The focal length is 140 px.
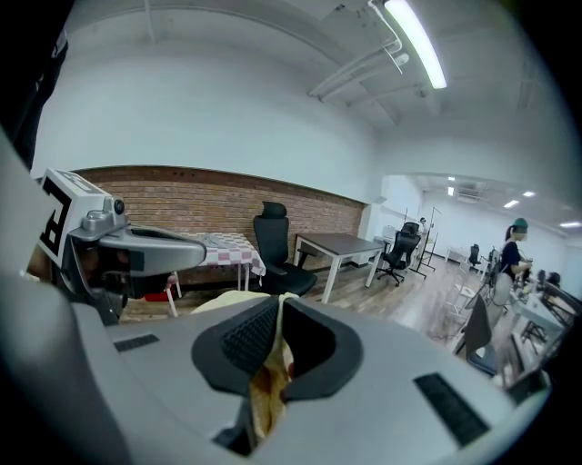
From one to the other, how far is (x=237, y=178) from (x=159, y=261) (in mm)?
1515

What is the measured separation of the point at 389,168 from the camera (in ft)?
7.008

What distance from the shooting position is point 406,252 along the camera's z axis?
77.18 inches

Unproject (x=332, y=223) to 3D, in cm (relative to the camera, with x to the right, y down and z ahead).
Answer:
(85.5, -14.7, 229.5)

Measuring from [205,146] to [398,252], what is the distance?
3.268 m

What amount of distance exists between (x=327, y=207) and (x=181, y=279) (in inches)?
90.66

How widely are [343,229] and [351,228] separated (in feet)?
0.905

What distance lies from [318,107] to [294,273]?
221.2 cm

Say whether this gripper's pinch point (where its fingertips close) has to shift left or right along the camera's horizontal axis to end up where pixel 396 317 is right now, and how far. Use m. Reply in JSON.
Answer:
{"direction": "right", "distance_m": 1.471}

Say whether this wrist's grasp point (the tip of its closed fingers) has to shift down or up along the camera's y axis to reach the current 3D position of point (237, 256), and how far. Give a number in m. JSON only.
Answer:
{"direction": "down", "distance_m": 0.135}

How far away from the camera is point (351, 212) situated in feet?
8.143

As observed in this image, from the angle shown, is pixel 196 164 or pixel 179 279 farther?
pixel 179 279

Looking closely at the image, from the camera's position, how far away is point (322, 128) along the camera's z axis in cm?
159.6

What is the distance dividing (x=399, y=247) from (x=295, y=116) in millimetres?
2698

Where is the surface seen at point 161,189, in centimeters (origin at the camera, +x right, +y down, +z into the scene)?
(-122.6, -43.5, 107.8)

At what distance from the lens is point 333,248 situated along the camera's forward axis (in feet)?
4.856

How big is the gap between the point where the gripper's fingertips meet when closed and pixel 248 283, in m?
1.883

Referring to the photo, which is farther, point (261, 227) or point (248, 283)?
point (248, 283)

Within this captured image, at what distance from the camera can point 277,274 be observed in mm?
1024

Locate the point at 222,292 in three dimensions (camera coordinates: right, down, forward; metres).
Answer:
(-0.748, 0.749, 1.530)

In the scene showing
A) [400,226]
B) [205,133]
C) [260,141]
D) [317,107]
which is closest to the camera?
[205,133]

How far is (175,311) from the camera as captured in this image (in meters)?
0.974

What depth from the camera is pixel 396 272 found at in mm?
2541

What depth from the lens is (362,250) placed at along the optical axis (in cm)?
156.2

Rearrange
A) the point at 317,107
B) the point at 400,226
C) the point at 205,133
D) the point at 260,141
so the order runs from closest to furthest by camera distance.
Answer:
the point at 205,133 → the point at 260,141 → the point at 317,107 → the point at 400,226

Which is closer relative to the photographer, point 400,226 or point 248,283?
point 248,283

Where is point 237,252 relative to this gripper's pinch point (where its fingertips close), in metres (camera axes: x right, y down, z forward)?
(-0.342, 0.099, 0.914)
